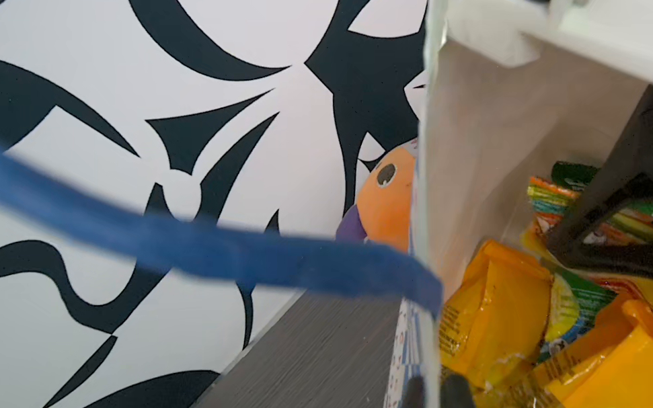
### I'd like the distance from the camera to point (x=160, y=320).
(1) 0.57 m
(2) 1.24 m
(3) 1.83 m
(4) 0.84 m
(1)

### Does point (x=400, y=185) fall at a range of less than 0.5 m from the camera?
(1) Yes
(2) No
(1)

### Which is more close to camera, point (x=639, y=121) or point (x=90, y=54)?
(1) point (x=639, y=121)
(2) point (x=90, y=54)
(1)

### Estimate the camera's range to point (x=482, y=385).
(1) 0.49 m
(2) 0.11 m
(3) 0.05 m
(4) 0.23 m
(4)

